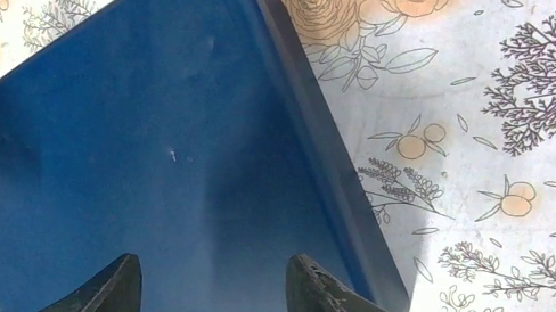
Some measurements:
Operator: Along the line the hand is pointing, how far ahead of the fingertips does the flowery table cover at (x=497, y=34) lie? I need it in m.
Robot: About 0.090 m.
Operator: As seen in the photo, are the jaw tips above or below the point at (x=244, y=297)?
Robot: Above.
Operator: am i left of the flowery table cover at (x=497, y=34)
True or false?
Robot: True.
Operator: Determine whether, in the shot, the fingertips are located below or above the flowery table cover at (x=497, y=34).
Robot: Below.
